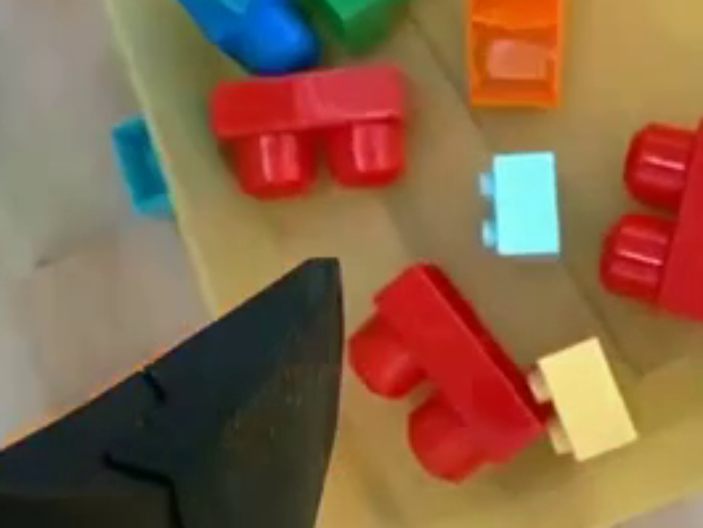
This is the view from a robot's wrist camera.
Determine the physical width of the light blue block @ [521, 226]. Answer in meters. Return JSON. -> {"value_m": 0.020}
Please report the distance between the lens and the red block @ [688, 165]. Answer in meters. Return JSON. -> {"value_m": 0.275}
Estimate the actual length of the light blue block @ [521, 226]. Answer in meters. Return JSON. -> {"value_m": 0.032}
